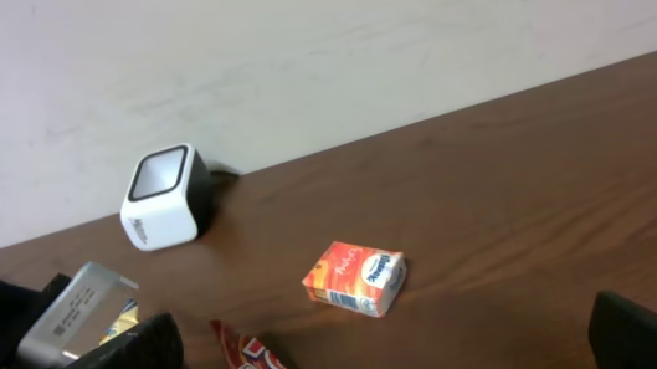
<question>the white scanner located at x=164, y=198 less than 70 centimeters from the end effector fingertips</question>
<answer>yes</answer>
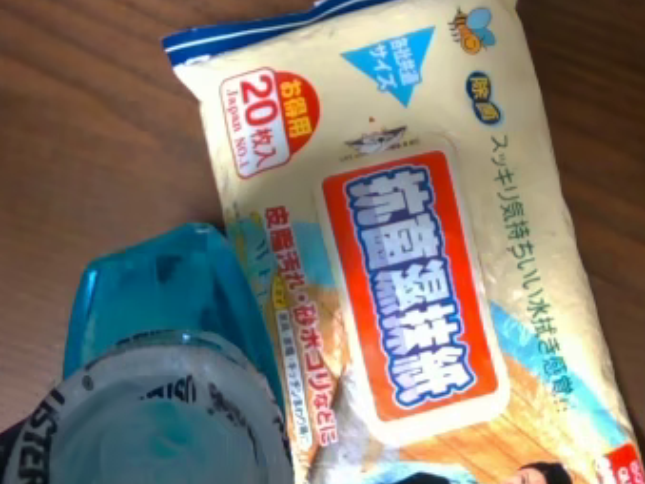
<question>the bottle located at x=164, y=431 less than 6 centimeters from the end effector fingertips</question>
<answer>yes</answer>
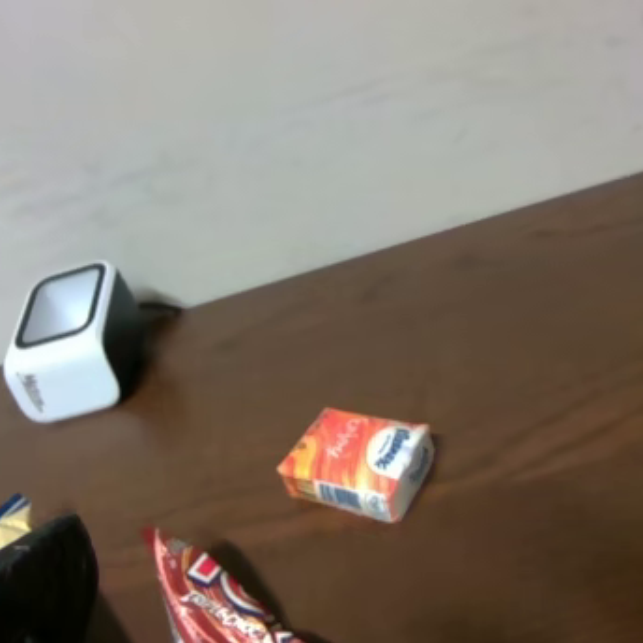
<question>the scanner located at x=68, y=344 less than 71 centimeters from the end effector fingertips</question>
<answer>yes</answer>
